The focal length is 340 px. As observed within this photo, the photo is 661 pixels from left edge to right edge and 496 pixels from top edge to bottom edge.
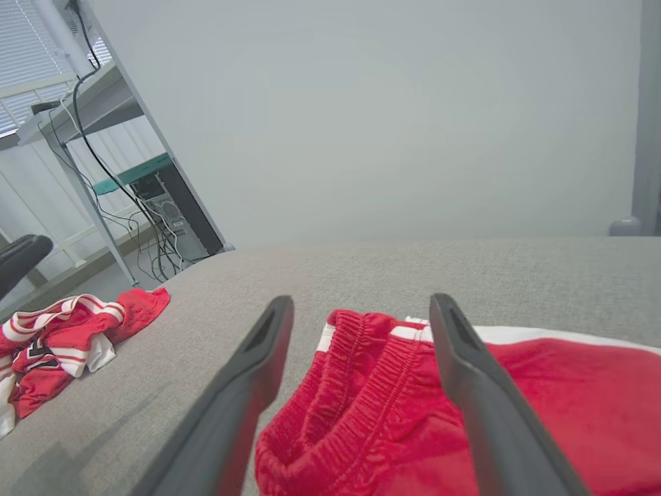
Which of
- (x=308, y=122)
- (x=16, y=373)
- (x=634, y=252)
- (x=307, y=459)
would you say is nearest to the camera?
(x=307, y=459)

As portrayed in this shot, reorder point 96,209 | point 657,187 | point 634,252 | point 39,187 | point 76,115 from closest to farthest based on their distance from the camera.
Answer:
point 634,252 → point 657,187 → point 76,115 → point 96,209 → point 39,187

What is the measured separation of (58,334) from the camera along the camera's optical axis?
37.8 cm

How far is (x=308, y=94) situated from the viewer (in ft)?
2.123

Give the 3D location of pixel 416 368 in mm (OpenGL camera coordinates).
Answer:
(41, -58, -157)

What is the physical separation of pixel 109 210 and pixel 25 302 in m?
0.797

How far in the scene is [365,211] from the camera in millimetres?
719

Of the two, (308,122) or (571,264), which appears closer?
(571,264)

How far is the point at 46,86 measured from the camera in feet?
7.474

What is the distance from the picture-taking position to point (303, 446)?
0.131 meters

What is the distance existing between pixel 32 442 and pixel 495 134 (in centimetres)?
65.9

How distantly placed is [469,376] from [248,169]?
2.713 feet

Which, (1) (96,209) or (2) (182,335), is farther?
(1) (96,209)

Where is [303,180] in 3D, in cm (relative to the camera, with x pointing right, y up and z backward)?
(-5.9, 14.8, -76.7)

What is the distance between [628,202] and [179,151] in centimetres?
96.2

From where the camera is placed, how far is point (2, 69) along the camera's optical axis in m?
2.116

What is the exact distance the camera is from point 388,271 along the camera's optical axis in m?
0.328

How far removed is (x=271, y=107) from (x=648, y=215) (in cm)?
67.4

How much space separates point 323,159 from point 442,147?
0.244m

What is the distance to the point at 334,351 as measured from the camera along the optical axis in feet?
0.569

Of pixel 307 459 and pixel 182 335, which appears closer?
pixel 307 459

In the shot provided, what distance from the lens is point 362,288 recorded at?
31.1 centimetres

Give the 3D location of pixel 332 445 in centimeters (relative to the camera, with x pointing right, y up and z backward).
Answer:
(0.0, -7.6, -12.5)
